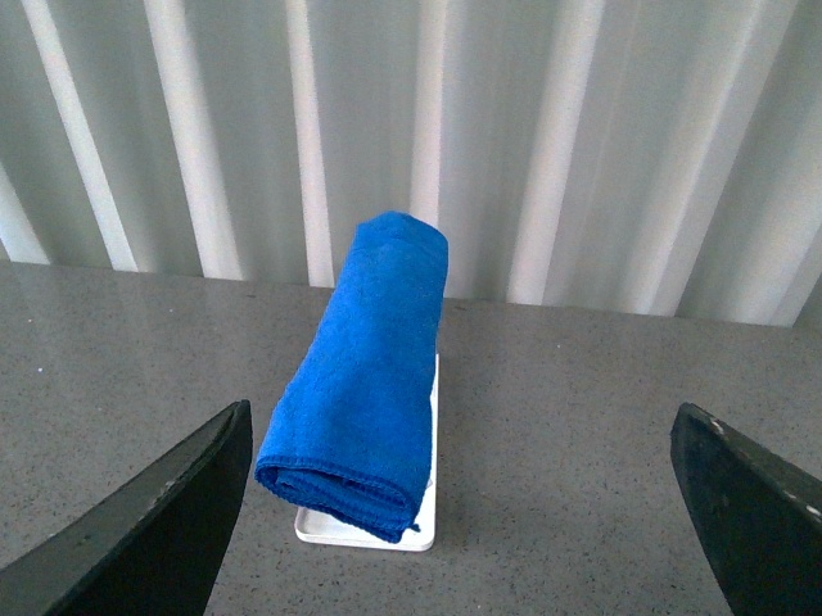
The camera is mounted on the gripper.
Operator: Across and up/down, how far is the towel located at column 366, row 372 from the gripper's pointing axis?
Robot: 3.6 cm to the left / 11.9 cm down
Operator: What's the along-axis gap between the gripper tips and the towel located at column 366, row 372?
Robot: approximately 17.9 cm
